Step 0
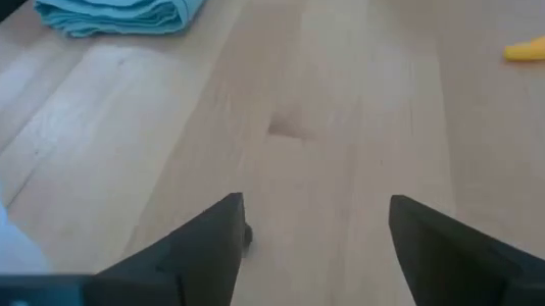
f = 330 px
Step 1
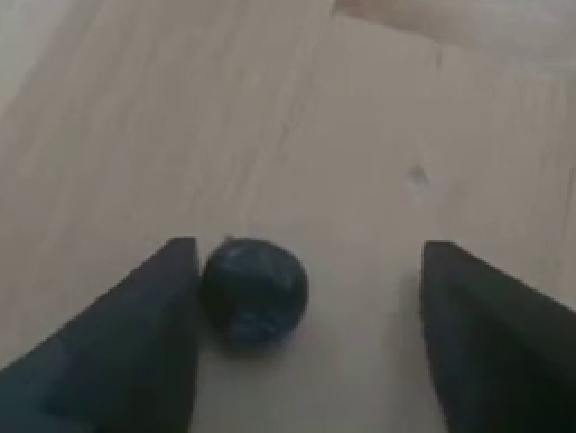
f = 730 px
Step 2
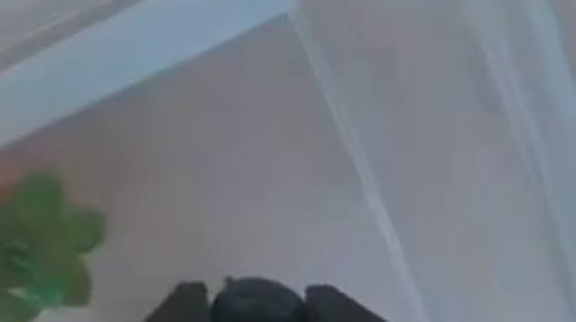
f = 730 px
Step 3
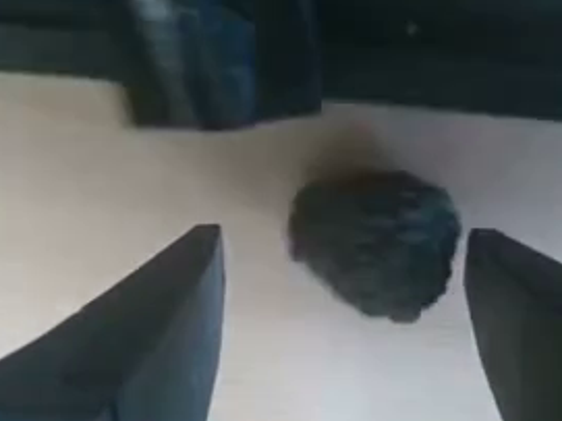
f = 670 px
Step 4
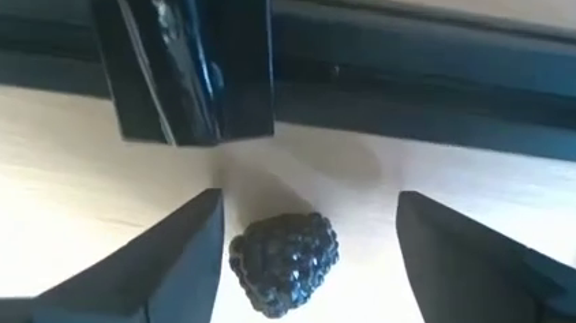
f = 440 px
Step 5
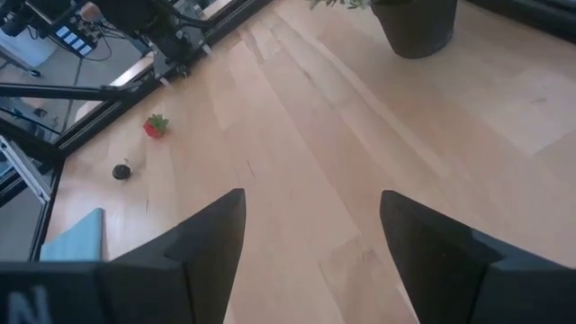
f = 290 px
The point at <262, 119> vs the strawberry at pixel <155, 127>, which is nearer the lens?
The point at <262, 119>.
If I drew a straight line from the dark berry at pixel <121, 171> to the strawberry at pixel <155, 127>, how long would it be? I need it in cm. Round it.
9 cm.
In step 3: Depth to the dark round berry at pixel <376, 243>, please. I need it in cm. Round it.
10 cm.
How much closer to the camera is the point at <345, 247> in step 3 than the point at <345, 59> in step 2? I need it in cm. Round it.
3 cm.
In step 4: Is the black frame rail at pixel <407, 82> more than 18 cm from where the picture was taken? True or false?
False.
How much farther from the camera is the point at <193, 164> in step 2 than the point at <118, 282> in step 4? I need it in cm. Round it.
7 cm.
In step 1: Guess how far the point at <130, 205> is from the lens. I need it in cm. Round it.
11 cm.
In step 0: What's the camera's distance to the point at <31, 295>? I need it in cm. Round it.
4 cm.
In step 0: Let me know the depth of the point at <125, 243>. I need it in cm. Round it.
15 cm.
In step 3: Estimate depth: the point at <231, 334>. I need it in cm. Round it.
13 cm.
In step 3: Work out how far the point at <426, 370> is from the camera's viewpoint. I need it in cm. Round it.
13 cm.
